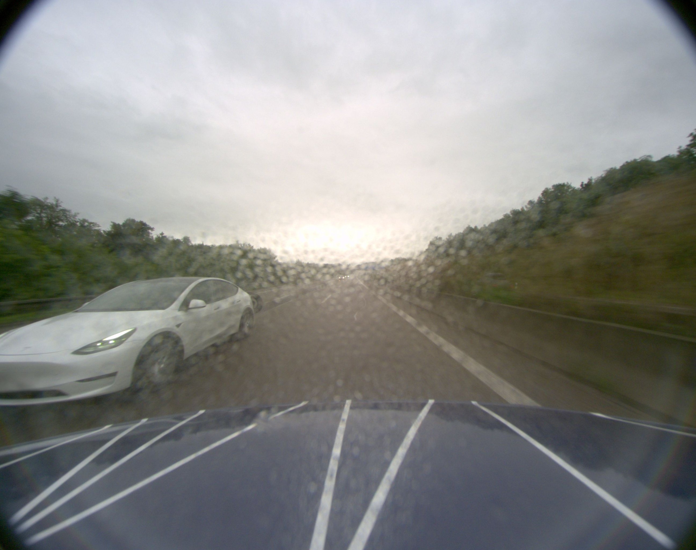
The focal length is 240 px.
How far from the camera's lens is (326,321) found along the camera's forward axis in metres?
8.81

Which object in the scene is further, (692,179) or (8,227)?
(692,179)

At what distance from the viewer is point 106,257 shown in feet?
58.9

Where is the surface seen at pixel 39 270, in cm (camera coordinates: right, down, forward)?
(-1624, -36, 1283)

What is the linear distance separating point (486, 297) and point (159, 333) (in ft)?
22.5

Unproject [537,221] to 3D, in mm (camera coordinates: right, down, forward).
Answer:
(45773, -13706, 59516)

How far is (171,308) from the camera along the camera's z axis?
5.20 metres

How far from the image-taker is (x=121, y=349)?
10.3 ft

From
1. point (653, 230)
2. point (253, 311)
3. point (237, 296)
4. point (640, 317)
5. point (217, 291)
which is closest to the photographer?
point (640, 317)

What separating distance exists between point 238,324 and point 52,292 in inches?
591

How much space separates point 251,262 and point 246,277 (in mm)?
2491

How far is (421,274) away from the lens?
1362 centimetres

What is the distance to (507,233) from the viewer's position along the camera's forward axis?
6865cm

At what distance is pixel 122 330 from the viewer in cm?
353

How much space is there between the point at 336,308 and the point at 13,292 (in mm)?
16909

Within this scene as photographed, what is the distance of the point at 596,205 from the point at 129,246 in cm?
7927

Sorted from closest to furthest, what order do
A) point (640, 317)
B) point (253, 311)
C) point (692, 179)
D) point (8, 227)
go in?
point (640, 317) < point (253, 311) < point (8, 227) < point (692, 179)

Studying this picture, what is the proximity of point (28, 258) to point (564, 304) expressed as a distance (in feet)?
72.4

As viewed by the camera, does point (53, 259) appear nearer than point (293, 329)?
No

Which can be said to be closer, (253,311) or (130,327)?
(130,327)

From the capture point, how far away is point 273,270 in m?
51.1

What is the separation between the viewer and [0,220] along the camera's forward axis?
1440cm

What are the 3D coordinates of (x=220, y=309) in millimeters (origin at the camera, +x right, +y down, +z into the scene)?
(-2774, 681, 5274)
